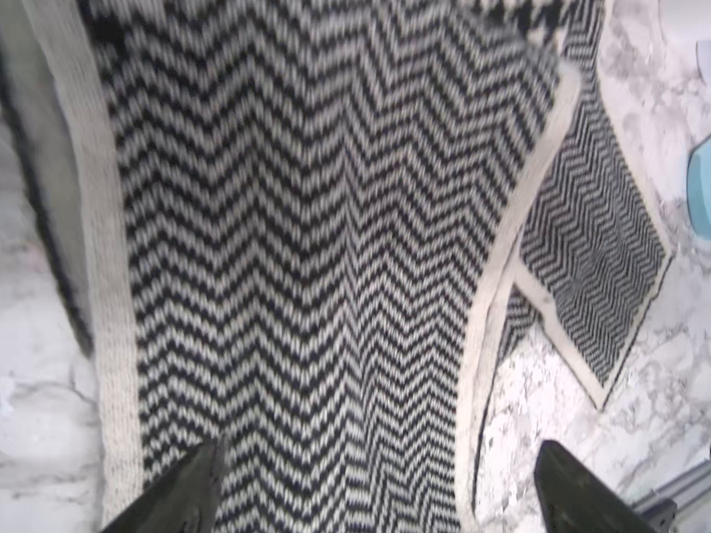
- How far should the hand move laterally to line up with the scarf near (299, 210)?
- left 0.035 metres
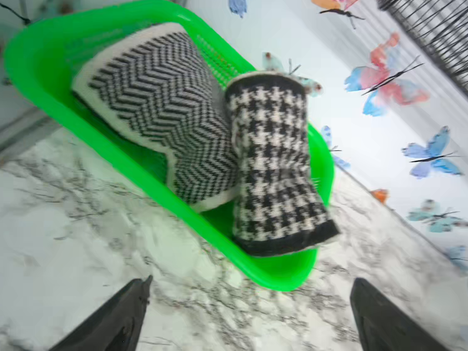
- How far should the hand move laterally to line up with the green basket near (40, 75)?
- left 0.197 metres
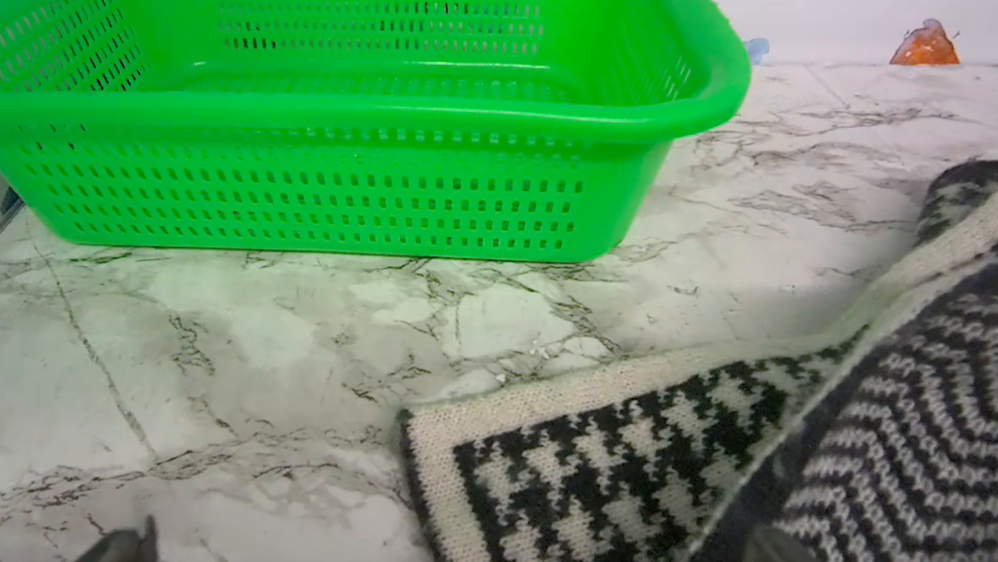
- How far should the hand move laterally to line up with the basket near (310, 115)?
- left 0.044 metres
